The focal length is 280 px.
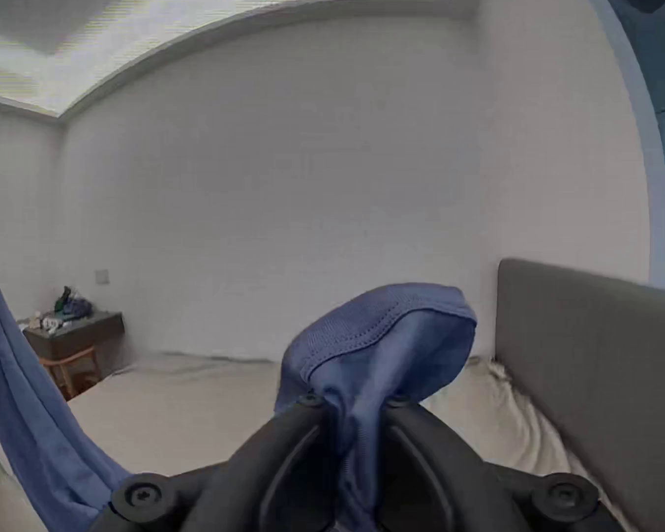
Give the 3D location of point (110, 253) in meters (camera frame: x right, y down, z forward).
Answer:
(-1.504, -0.086, 1.515)

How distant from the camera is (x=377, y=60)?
1.151 metres

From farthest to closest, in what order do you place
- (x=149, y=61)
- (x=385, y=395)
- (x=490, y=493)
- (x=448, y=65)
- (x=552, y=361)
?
1. (x=149, y=61)
2. (x=448, y=65)
3. (x=552, y=361)
4. (x=385, y=395)
5. (x=490, y=493)

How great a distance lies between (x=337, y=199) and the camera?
1.264 m

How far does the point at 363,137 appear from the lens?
1.213 m

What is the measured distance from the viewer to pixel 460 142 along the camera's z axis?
1144 millimetres

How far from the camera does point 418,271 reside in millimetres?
1244

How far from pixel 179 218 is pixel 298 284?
0.775 metres

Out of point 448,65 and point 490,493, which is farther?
point 448,65

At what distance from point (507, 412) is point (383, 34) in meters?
1.809

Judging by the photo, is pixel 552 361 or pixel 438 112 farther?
pixel 438 112

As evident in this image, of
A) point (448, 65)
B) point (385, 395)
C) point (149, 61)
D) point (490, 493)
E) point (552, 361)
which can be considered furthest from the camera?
point (149, 61)

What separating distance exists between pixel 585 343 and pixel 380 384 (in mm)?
783

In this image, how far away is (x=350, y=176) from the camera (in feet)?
4.075

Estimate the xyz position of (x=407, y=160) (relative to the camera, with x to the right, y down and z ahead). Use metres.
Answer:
(0.336, -0.486, 1.195)

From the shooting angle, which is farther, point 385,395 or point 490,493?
point 385,395

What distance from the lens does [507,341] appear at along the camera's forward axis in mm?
1025

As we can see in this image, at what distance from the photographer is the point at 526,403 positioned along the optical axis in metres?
0.775

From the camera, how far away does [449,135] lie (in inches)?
45.22

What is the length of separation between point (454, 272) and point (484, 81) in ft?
3.283

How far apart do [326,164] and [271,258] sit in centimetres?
51.6

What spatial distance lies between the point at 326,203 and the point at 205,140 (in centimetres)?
77.6

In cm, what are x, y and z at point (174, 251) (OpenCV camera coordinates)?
(-89.0, -8.1, 142.6)
